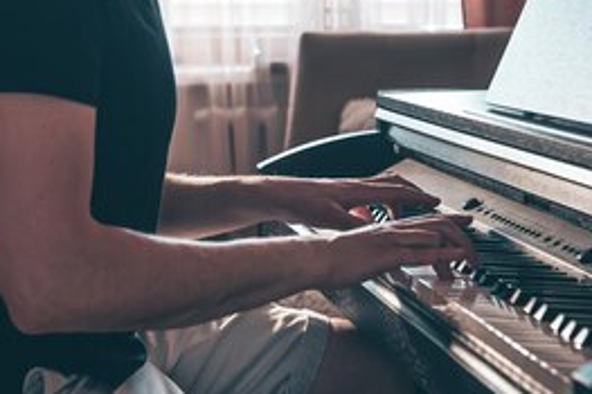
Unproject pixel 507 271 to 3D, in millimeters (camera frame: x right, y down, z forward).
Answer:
(232, 81, 1429)

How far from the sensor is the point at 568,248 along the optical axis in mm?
1456

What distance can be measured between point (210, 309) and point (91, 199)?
16 cm

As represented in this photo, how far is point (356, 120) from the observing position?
3.63 meters

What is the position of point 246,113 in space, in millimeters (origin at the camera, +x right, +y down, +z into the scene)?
(-168, -283, 4402)

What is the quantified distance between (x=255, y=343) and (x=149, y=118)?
1.41 feet

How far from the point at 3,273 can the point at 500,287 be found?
0.53 metres

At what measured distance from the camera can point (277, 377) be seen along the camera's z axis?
1.64 m

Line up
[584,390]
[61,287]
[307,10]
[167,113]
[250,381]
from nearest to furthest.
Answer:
[584,390] → [61,287] → [167,113] → [250,381] → [307,10]

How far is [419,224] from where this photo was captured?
138 cm

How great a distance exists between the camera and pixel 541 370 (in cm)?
112

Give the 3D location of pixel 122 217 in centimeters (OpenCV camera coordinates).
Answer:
(-18, 2, 133)

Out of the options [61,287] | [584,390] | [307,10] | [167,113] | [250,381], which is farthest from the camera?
[307,10]

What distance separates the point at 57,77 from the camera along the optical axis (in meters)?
1.13

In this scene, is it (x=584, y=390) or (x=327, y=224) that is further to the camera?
(x=327, y=224)

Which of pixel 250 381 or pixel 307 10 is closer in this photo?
pixel 250 381

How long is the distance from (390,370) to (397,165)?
525mm

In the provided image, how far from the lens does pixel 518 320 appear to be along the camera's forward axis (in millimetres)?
1277

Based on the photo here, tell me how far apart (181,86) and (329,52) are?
757mm

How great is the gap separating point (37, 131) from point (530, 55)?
0.87m

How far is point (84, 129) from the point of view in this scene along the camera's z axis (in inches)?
44.9

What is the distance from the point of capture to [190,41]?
4.41 meters

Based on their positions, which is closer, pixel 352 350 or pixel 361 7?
pixel 352 350
